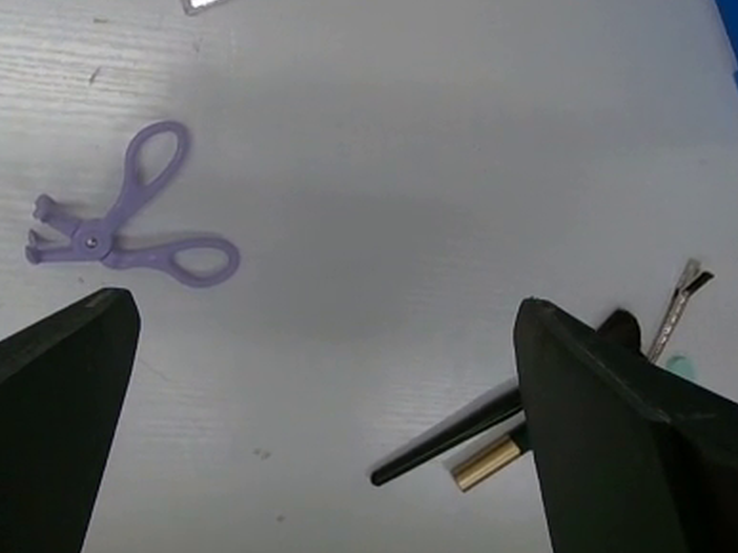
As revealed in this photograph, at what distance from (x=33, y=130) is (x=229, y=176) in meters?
0.094

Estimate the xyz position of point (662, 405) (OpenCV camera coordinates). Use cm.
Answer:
(3.5, 1.5, 9.2)

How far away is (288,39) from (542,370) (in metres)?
0.275

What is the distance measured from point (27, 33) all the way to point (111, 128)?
0.056 meters

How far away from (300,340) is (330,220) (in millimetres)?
66

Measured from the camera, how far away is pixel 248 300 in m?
0.386

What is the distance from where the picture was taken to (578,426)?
0.112 m

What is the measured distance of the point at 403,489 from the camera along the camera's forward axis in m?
0.432

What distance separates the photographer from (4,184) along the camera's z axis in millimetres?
345

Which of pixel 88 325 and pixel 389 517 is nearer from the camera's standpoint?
pixel 88 325

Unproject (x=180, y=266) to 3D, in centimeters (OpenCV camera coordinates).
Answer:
(-9.5, -0.5, 37.3)

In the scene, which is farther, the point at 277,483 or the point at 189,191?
the point at 277,483

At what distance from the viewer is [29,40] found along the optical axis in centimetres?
33.4

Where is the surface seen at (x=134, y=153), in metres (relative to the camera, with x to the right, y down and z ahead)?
(-0.112, -0.059, 0.352)

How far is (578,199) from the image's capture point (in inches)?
16.47

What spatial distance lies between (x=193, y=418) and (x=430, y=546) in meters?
0.160

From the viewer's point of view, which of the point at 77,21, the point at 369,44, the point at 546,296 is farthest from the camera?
the point at 546,296

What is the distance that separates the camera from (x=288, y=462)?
412mm

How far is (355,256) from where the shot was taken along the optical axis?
1.295ft

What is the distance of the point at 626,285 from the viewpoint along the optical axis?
0.438 meters

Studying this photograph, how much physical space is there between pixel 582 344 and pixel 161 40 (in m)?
0.294

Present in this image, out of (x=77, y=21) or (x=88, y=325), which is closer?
(x=88, y=325)

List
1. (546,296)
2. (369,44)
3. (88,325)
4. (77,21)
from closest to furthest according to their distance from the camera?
(88,325) → (77,21) → (369,44) → (546,296)
